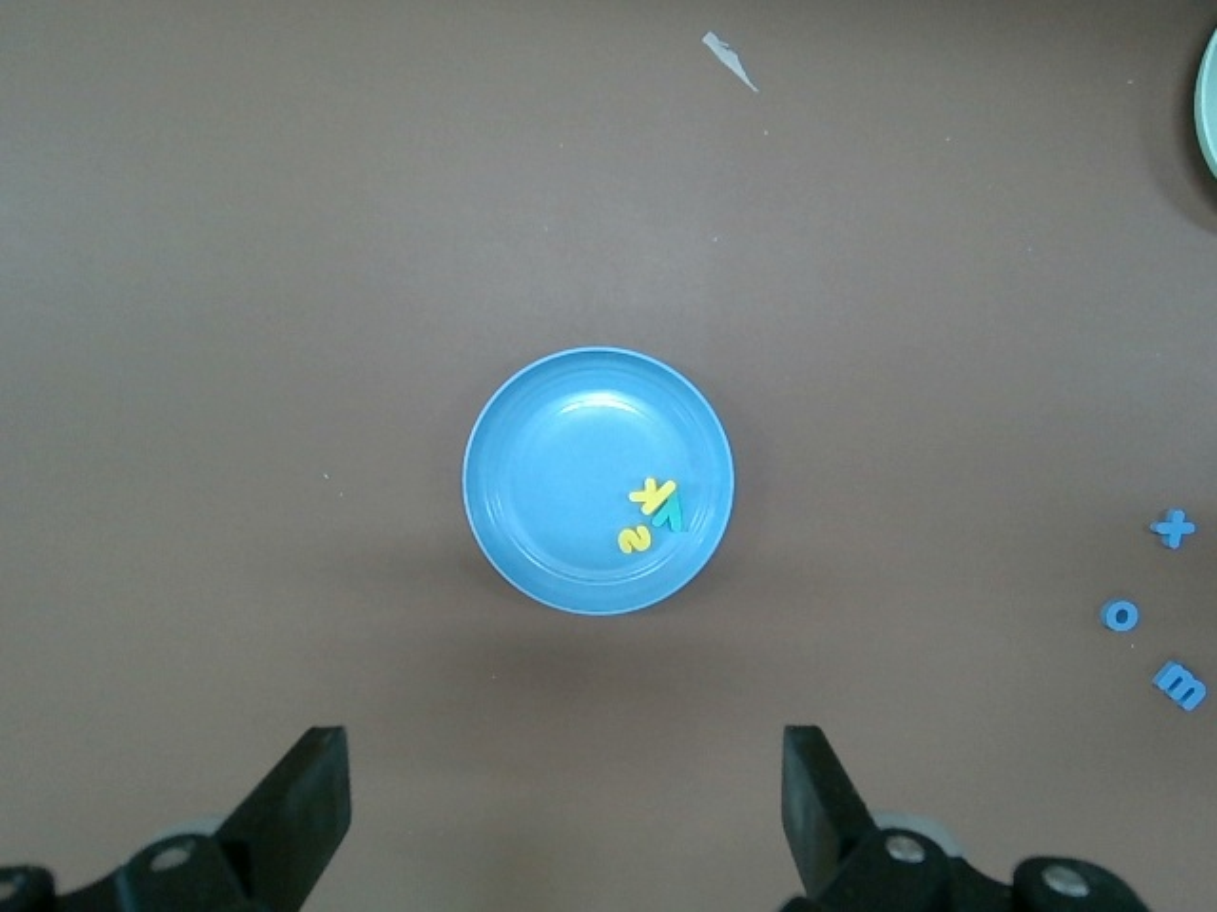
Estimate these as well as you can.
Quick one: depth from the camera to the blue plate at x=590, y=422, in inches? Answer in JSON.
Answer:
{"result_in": 21.7}
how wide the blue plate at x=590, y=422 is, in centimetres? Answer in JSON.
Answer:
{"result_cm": 19.5}
